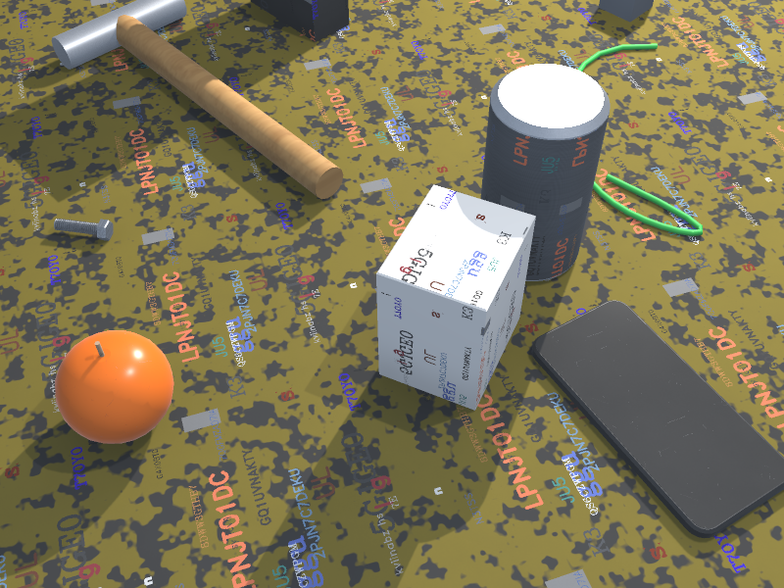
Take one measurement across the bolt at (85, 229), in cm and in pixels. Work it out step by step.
Actual span ≈ 3.9 cm
Opposite edges: (55, 229), (113, 230)
Span in the image = √((113 - 55)² + (230 - 229)²) = 58 px
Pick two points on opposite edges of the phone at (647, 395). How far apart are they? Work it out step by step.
Actual span ≈ 14.5 cm
Opposite edges: (577, 316), (750, 511)
Span in the image = √((750 - 577)² + (511 - 316)²) = 261 px
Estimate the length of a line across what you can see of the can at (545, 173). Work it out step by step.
Actual span ≈ 6.4 cm
Opposite edges: (484, 159), (593, 184)
Span in the image = √((593 - 484)² + (184 - 159)²) = 112 px
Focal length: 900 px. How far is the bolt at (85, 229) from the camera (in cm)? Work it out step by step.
Distance from the camera = focal length × actual span / span in the image = 900 × 3.9 / 58 = 60.5 cm
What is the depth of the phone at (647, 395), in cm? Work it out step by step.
Distance from the camera = focal length × actual span / span in the image = 900 × 14.5 / 261 = 50.0 cm
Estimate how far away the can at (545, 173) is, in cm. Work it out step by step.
Distance from the camera = focal length × actual span / span in the image = 900 × 6.4 / 112 = 51.4 cm
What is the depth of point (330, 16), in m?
0.74
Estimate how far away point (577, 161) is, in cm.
49.2
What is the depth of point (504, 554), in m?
0.45
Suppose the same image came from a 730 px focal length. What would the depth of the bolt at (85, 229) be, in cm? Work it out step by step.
Distance from the camera = focal length × actual span / span in the image = 730 × 3.9 / 58 = 49.1 cm
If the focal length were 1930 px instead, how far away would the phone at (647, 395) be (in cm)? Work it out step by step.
Distance from the camera = focal length × actual span / span in the image = 1930 × 14.5 / 261 = 107.2 cm
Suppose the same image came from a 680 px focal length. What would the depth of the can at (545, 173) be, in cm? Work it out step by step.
Distance from the camera = focal length × actual span / span in the image = 680 × 6.4 / 112 = 38.9 cm
